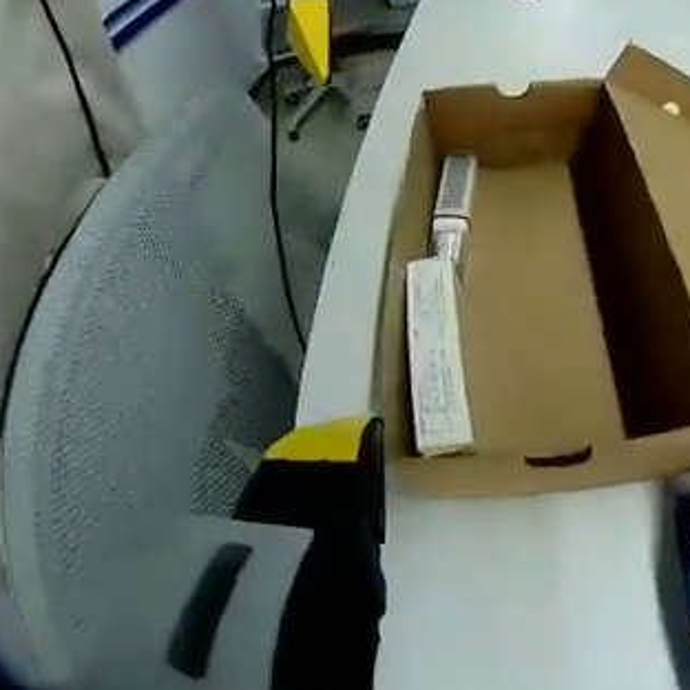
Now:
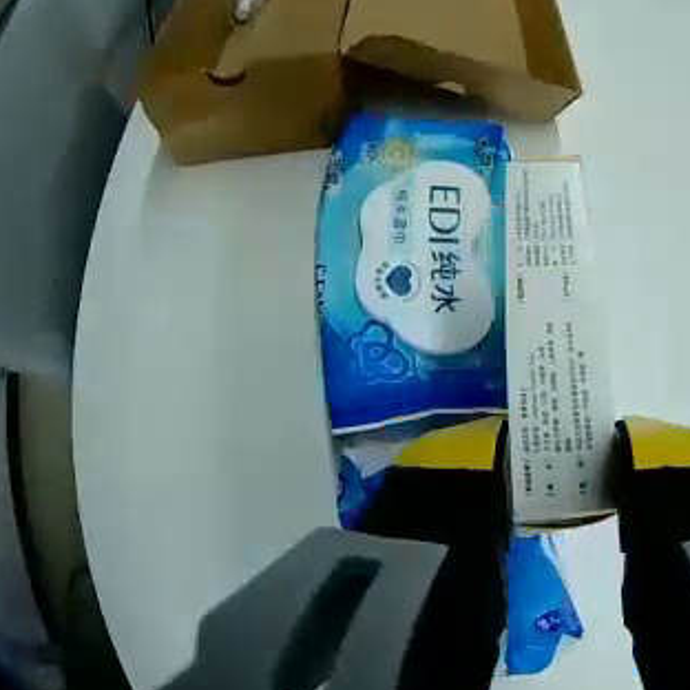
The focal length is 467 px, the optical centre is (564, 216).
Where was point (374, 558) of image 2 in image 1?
on the gripper
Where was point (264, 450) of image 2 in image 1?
out of view
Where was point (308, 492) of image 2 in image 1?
out of view
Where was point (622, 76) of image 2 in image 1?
out of view
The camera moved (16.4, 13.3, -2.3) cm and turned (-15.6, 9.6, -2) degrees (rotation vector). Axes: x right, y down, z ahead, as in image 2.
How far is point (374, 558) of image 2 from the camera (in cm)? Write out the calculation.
In image 1: it moves with the camera, so can't triangulate
Estimated depth ≈ 5.2 cm
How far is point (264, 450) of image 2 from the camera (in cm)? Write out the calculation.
In image 1: out of view, so can't triangulate
Estimated depth ≈ 20.1 cm
